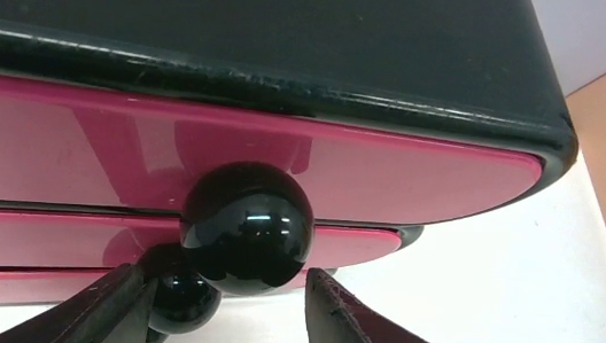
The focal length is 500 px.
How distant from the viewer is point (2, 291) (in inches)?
7.02

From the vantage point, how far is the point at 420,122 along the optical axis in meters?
0.108

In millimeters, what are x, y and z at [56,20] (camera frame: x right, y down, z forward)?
(-37, -23, 73)

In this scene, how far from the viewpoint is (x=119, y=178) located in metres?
0.107

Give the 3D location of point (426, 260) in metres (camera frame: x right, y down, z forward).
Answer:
(0.082, 0.061, 0.343)

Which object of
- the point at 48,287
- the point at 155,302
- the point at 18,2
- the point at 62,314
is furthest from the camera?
the point at 48,287

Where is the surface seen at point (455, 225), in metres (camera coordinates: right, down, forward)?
(0.108, 0.040, 0.370)

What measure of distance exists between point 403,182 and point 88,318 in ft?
0.272

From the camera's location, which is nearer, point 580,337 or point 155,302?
point 155,302

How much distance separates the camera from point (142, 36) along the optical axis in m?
0.080

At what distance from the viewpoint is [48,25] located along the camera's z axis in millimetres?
72

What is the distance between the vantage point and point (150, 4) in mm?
84

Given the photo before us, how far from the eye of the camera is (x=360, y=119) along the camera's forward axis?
102 mm

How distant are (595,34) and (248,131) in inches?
15.98

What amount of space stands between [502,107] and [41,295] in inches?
7.19

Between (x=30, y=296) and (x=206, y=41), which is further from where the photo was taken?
(x=30, y=296)

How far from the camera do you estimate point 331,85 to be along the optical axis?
9.6 cm

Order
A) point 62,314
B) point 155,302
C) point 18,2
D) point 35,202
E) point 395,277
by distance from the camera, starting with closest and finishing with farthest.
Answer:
point 18,2 → point 62,314 → point 35,202 → point 155,302 → point 395,277

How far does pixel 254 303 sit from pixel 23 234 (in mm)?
158

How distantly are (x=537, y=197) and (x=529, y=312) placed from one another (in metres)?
0.104

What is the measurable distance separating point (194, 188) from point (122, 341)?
0.130 feet

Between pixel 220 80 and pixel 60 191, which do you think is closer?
pixel 220 80

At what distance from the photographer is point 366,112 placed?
3.98 inches
